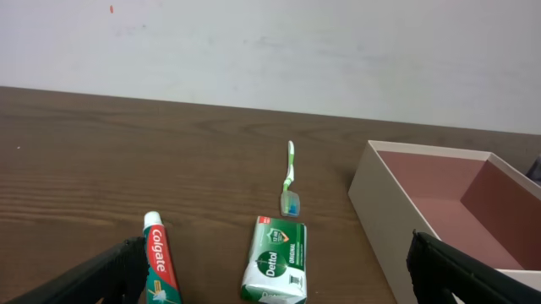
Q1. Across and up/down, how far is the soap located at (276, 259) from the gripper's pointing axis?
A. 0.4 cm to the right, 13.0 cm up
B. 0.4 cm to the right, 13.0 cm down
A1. B.

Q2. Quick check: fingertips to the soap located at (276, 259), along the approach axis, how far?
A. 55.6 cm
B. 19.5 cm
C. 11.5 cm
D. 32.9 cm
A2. C.

